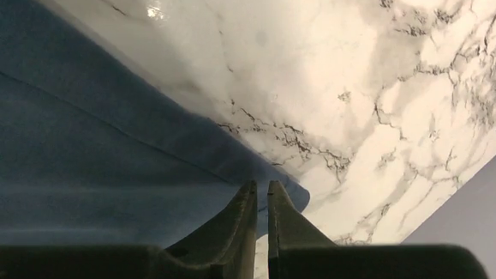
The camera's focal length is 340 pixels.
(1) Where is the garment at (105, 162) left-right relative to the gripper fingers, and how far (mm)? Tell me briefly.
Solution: That's 55 millimeters left.
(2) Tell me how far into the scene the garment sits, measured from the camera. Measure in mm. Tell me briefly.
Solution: It's roughly 119 millimeters from the lens.
